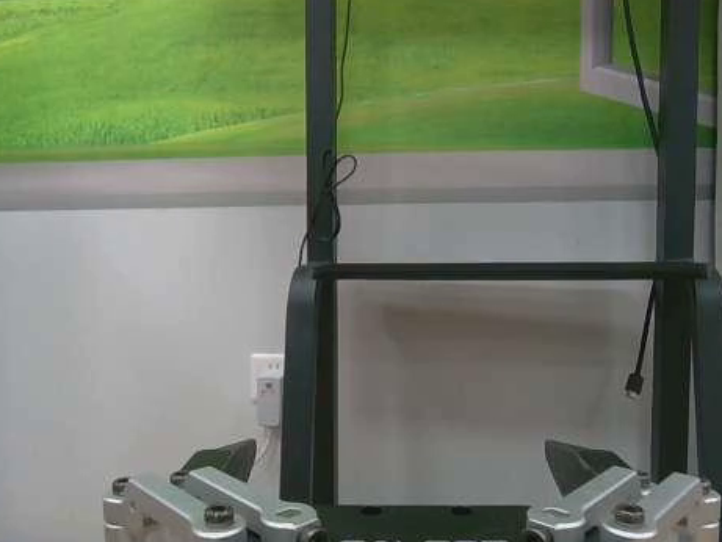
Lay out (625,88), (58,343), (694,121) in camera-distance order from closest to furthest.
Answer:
(694,121) < (625,88) < (58,343)

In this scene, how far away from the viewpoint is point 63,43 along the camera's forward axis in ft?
3.633

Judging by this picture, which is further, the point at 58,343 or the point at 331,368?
the point at 58,343

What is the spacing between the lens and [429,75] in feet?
3.422

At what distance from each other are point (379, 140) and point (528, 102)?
9.96 inches

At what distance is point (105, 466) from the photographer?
1.105 meters

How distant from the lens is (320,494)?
0.937 meters

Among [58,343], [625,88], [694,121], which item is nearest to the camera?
[694,121]

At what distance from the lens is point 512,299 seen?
1033 mm

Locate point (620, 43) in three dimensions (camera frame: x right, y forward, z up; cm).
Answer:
(42.4, 101.4, 37.0)

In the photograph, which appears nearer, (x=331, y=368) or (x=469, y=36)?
(x=331, y=368)

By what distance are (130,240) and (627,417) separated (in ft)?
2.992

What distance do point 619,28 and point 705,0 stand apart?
0.133 meters

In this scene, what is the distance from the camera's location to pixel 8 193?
1118 millimetres

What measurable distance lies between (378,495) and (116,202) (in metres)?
0.693

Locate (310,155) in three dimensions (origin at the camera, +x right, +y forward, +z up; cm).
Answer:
(-7.5, 94.0, 17.2)

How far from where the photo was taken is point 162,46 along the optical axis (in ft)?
3.573

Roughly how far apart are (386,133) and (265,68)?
0.773ft

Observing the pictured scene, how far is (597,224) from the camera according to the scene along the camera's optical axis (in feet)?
3.336

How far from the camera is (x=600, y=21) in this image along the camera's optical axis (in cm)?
101.6

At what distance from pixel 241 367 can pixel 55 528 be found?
1.558 ft

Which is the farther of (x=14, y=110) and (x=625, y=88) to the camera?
(x=14, y=110)

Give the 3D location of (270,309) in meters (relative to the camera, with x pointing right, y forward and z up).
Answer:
(-0.158, 1.072, -0.068)
